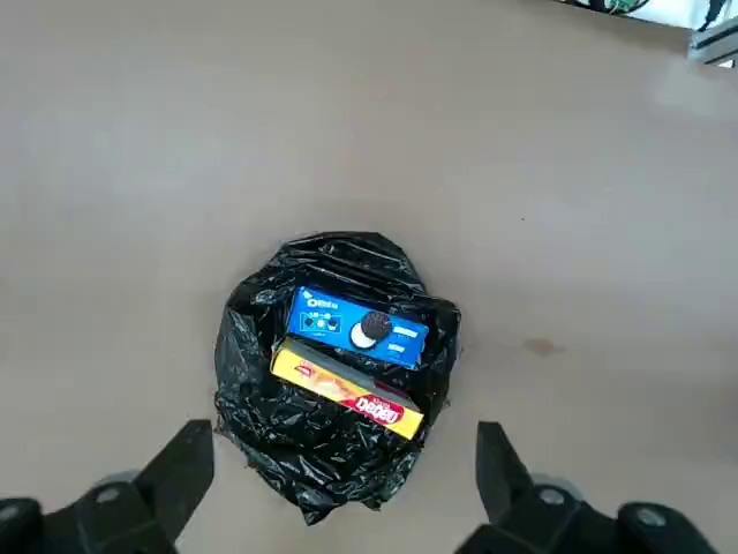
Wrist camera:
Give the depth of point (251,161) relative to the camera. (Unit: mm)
Estimated at 593 mm.
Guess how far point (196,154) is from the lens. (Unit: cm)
About 58.4 cm.
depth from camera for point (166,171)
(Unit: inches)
Maybe 23.0 in.
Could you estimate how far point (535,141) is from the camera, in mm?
That's 632 mm.
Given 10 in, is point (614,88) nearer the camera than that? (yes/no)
no
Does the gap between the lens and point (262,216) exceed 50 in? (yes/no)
no
